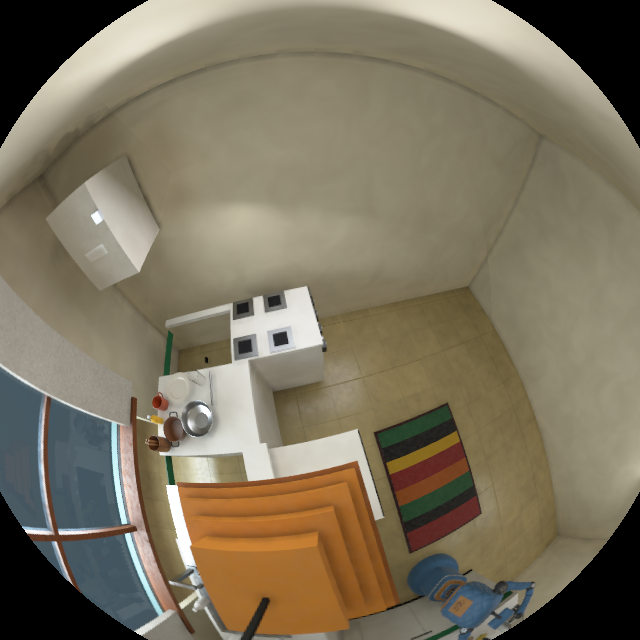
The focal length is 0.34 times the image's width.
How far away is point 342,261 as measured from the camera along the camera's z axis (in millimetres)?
2060

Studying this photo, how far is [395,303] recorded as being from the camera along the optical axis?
9.518 ft

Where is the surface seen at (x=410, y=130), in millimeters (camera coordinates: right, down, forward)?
(648, -1357, 1054)

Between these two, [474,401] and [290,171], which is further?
[474,401]

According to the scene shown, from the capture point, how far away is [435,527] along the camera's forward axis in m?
1.307

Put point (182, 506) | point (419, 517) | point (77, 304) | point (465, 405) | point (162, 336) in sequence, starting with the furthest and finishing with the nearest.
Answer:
point (162, 336)
point (465, 405)
point (419, 517)
point (77, 304)
point (182, 506)

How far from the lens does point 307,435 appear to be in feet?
6.628

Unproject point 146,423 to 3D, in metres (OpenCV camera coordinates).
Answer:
(-2.246, 1.340, 1.978)

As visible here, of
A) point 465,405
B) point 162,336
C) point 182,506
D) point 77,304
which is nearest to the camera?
point 182,506

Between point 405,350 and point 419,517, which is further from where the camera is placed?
point 405,350

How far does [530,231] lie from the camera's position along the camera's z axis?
1.610 m

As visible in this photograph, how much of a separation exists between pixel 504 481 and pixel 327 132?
12.685ft

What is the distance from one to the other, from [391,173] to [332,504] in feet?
6.447

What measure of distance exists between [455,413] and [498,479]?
3.763 ft

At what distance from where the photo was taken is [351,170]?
1301 mm

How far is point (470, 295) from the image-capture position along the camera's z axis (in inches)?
116.98

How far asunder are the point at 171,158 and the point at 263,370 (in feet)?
5.699

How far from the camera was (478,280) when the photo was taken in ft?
9.182

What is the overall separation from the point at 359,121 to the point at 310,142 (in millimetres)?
362

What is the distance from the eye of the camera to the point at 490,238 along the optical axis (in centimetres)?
218.6

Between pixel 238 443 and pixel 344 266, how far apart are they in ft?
5.904

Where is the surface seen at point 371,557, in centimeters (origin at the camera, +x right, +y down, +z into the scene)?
(17.4, 80.2, 40.7)

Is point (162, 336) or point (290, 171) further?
point (162, 336)
